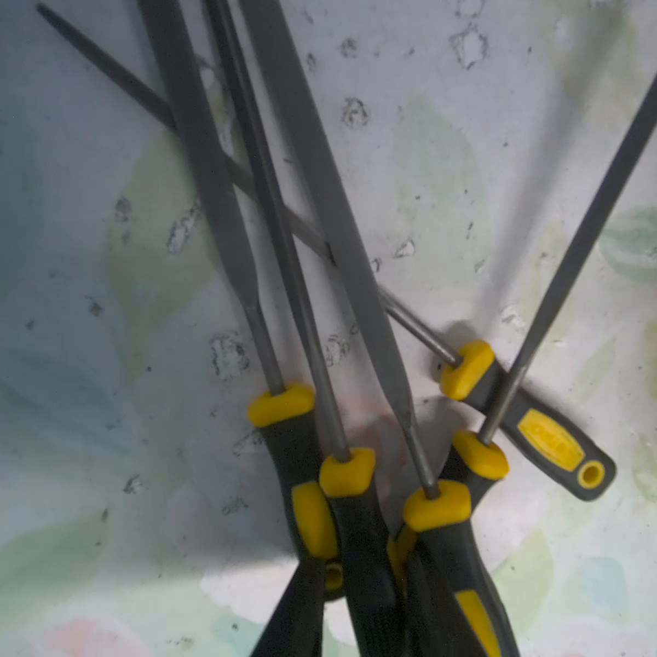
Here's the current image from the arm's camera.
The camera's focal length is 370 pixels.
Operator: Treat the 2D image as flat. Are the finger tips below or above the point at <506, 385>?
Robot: In the 2D image, the finger tips are below the point at <506, 385>.
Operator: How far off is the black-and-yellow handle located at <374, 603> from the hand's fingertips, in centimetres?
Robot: My estimate: 1.1 cm.
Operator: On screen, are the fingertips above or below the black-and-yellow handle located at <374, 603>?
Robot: The fingertips appear above the black-and-yellow handle located at <374, 603> in the shot.
